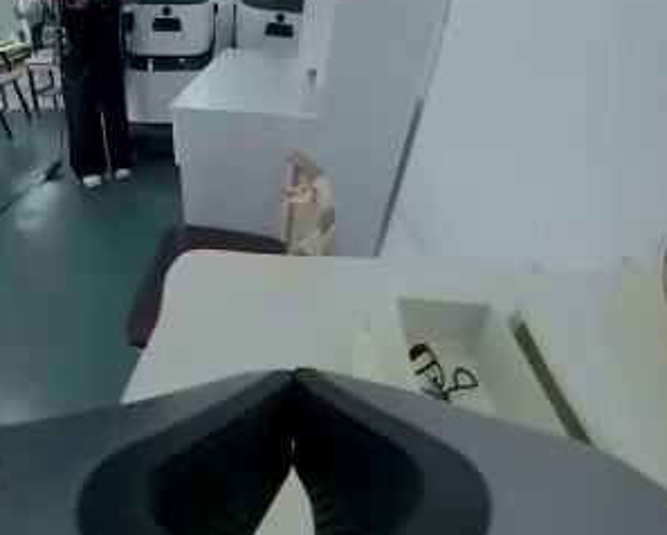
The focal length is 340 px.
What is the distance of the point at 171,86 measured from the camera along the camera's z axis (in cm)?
161.6

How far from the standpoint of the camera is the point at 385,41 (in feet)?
2.111

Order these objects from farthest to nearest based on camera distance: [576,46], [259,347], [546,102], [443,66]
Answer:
[443,66], [546,102], [576,46], [259,347]

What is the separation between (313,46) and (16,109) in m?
2.893

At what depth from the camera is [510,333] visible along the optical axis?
0.267 metres

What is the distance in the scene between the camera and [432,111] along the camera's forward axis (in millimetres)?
718

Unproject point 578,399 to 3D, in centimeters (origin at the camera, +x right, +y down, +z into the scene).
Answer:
(15.7, 8.8, 19.5)

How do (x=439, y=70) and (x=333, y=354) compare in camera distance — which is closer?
(x=333, y=354)

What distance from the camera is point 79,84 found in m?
1.140

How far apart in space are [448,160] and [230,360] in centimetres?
59.2

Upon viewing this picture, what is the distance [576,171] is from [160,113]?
2025 millimetres

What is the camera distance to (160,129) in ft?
5.706

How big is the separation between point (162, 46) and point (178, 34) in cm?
10.7

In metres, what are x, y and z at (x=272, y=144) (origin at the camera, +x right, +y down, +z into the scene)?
(-0.145, -0.294, 0.774)

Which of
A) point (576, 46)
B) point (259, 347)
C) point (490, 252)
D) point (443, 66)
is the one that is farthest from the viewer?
point (443, 66)

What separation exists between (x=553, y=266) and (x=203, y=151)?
76.0cm

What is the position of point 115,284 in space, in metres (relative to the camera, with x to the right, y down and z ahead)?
(-0.832, 0.087, 1.165)

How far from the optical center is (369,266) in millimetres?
389

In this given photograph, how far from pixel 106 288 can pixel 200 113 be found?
2.753 ft

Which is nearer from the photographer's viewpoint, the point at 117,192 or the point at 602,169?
the point at 602,169

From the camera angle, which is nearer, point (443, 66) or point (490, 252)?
point (490, 252)

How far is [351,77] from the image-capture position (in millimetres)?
689

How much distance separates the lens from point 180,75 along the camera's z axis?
5.230 feet
